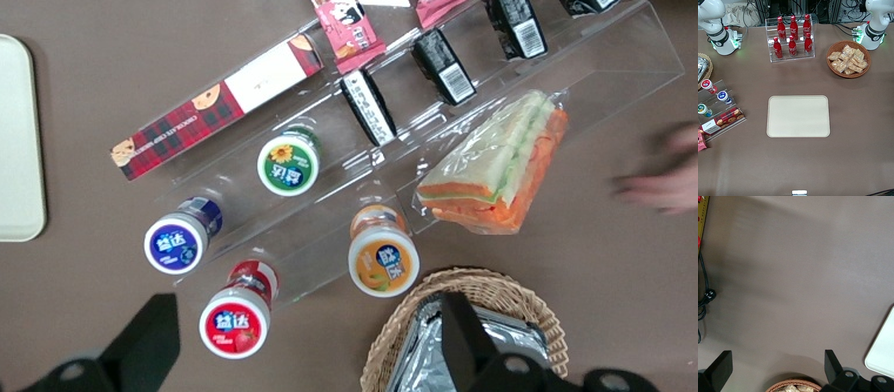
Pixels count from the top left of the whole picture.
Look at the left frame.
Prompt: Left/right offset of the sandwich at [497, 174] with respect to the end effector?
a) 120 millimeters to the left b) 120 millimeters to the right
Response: b

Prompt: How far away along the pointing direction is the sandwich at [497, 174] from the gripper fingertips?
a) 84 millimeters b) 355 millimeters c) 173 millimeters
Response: c

